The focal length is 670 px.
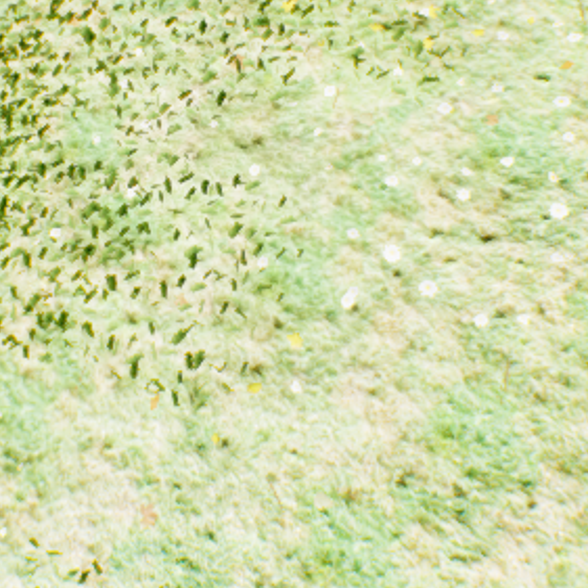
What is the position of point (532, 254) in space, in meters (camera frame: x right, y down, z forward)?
(1.29, -0.26, 3.96)

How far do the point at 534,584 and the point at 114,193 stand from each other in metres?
3.25

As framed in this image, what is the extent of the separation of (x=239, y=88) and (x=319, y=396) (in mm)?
2186

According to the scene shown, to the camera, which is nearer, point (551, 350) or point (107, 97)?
point (551, 350)

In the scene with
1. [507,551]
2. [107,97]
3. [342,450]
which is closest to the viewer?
[507,551]

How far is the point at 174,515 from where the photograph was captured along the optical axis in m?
3.99

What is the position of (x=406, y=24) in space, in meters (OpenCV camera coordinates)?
(0.78, -1.87, 4.51)

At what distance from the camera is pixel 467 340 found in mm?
3915

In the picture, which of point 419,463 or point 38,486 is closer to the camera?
point 419,463

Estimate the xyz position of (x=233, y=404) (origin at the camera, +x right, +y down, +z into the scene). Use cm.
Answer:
(-38, 61, 408)

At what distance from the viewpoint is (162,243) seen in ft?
14.6

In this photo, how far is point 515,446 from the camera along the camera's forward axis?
374 cm

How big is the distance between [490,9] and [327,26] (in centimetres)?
108

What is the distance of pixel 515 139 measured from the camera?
163 inches

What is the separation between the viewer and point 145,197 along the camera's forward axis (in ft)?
14.8

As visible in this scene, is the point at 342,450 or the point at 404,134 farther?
the point at 404,134

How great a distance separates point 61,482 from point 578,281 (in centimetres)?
315

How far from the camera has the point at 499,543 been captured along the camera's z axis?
3.66m

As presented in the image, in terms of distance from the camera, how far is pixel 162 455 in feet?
13.4

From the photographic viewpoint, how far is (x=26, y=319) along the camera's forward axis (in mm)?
4515

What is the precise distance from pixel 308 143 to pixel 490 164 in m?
1.12

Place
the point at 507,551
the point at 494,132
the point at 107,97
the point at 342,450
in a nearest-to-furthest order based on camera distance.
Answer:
the point at 507,551, the point at 342,450, the point at 494,132, the point at 107,97

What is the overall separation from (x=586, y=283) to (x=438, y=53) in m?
1.66
